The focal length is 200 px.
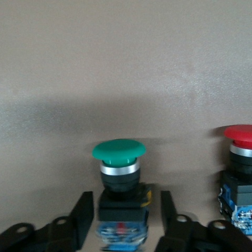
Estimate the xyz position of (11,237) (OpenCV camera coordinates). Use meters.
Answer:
(-0.056, 0.055, 0.103)

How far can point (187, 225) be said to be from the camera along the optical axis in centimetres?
10.6

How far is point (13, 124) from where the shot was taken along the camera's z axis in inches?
6.71

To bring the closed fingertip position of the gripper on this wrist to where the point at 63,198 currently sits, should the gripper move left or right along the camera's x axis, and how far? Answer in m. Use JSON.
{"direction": "left", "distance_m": 0.053}

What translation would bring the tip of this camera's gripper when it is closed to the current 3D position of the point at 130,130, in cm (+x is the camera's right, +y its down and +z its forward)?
(0.4, -5.6, 0.0)

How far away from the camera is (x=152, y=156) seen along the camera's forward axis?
165 mm

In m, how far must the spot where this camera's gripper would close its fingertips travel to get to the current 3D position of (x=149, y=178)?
0.026

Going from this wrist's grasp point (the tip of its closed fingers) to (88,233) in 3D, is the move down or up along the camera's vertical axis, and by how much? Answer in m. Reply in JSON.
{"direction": "down", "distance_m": 0.034}

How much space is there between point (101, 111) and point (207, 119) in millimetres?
85

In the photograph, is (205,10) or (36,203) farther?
(36,203)

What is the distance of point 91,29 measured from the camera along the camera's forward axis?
156 mm

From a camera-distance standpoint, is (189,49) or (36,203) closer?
(189,49)

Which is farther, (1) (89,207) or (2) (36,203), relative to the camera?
(2) (36,203)

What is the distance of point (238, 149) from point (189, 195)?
2.28 inches

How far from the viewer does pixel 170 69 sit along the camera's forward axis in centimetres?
15.6

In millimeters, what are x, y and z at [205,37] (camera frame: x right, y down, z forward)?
(61, -68, 151)

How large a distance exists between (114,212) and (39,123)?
9.2 cm

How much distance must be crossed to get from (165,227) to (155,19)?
0.147 metres

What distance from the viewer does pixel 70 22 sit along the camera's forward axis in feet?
0.516

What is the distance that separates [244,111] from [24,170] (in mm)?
186

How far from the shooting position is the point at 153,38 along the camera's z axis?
15.4cm

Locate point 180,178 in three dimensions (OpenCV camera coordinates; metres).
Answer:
(0.046, 0.044, 0.165)

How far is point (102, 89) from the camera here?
161mm

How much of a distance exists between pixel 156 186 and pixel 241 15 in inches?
5.86

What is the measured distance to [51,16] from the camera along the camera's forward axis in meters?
0.158
